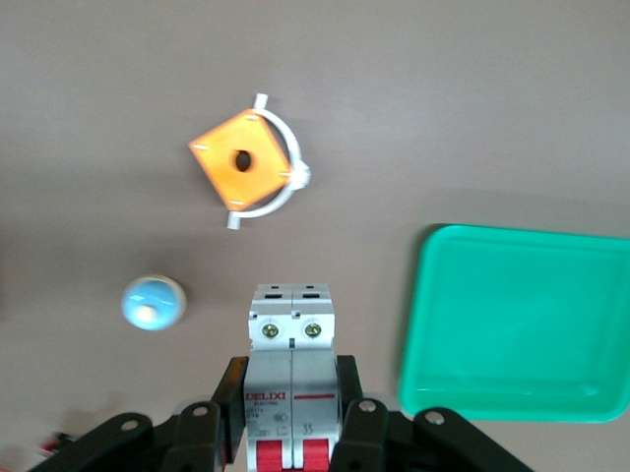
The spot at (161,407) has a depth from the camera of 50 centimeters.
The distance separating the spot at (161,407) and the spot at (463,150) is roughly 50 centimeters.
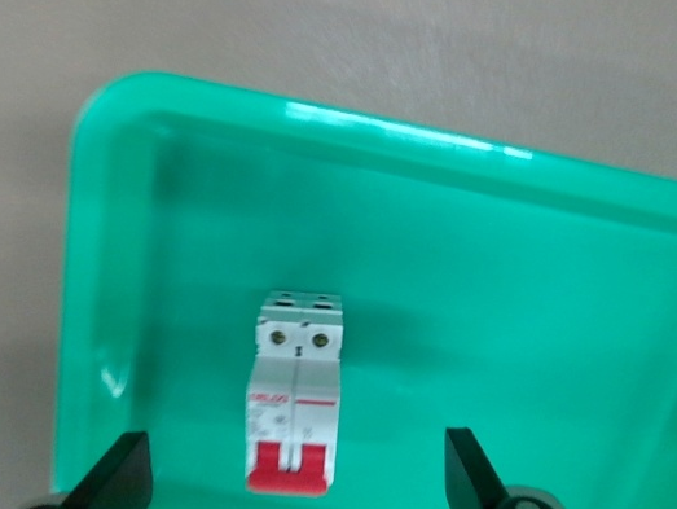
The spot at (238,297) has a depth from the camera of 25 centimeters.
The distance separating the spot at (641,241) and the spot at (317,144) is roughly 16 centimeters.
